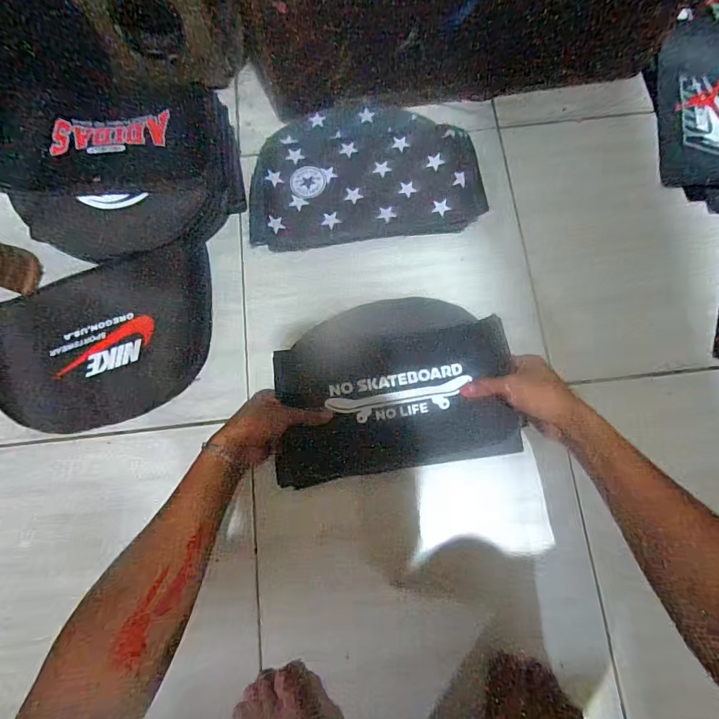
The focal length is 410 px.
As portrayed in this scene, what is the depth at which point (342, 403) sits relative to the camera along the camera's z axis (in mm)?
495

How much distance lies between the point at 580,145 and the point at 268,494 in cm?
65.6

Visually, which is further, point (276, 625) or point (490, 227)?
point (490, 227)

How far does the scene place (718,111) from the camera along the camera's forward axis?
2.008 ft

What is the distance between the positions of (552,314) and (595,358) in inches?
3.07

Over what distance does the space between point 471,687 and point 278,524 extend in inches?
11.19

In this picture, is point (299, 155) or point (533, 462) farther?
point (299, 155)

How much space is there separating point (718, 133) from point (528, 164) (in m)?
0.279

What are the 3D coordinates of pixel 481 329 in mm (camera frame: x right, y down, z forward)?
(145, -36, 492)

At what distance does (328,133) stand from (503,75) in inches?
10.87

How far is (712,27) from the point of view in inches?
24.84

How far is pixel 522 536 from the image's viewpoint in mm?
513

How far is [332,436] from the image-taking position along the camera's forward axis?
49.3 cm

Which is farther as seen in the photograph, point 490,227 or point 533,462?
point 490,227

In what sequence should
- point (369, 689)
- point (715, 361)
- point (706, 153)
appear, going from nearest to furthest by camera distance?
point (369, 689) < point (715, 361) < point (706, 153)

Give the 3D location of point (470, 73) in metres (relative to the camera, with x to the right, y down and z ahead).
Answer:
(0.167, -0.429, 0.617)

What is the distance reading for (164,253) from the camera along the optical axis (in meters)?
0.578

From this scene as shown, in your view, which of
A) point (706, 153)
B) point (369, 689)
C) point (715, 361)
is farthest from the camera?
point (706, 153)

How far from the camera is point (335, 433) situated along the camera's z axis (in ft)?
1.622

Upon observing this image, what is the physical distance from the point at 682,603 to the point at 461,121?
637 millimetres

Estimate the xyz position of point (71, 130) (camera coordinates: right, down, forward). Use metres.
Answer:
(-0.376, -0.299, 0.539)

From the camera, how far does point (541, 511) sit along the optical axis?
502 mm

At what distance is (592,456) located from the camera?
0.386m
